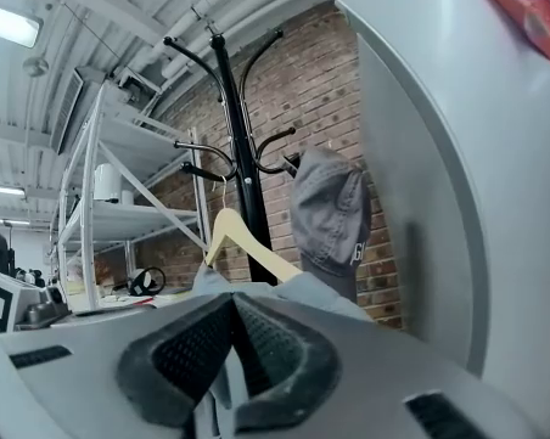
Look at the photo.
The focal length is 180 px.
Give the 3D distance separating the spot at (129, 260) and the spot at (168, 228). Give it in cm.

66

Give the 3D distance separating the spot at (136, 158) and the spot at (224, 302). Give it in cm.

125

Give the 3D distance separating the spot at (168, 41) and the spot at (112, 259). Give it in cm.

211

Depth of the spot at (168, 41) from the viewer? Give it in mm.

260

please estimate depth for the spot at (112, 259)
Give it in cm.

148

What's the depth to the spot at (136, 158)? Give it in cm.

92

